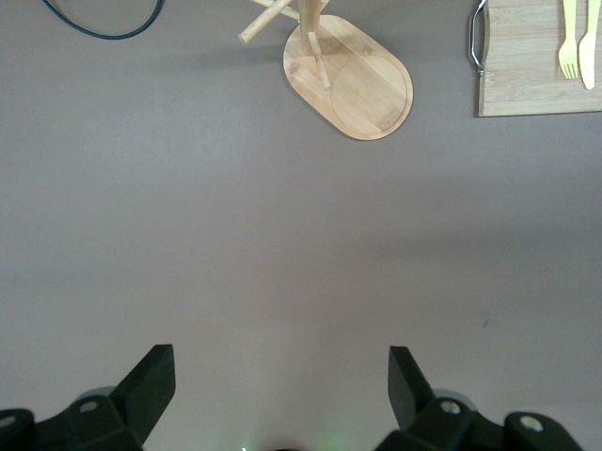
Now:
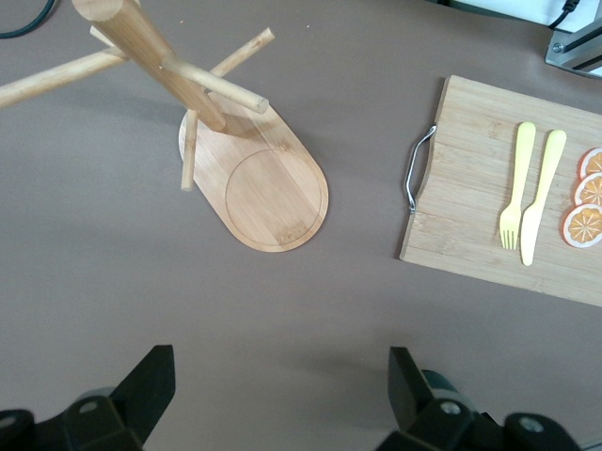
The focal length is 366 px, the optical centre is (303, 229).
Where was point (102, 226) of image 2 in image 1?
[245, 157]
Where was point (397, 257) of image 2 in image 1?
[477, 116]
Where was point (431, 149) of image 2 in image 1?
[486, 16]
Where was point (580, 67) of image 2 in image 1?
out of view
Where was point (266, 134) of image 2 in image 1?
[351, 46]
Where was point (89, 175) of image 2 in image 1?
[224, 120]
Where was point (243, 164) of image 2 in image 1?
[338, 76]
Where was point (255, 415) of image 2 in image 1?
[394, 270]
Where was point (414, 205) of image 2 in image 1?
[482, 67]
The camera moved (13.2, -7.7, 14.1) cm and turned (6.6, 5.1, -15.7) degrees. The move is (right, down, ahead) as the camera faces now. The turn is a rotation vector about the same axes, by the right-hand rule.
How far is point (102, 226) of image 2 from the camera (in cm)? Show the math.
In image 1: (245, 157)
Lens distortion: small
Without the rotation = (245, 157) rotated by (-6.6, -5.1, 15.7) degrees = (229, 181)
Disparity in x = 229 − 102 = 127 px
Pixels from centre = 229 − 303 = -74 px
Depth = (focal length × move right − pixels from centre × move ahead) ÷ disparity = (366 × 13.2 − (-74) × 14.1) ÷ 127 = (4831.2 − (-1043.4)) ÷ 127 = 5874.6 ÷ 127 = 46.3 cm
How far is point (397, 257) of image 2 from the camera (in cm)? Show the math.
In image 1: (477, 116)
Lens distortion: small
Without the rotation = (477, 116) rotated by (-6.6, -5.1, 15.7) degrees = (453, 207)
Disparity in x = 453 − 397 = 56 px
Pixels from centre = 453 − 303 = 150 px
Depth = (focal length × move right − pixels from centre × move ahead) ÷ disparity = (366 × 13.2 − 150 × 14.1) ÷ 56 = (4831.2 − 2115) ÷ 56 = 2716.2 ÷ 56 = 48.5 cm
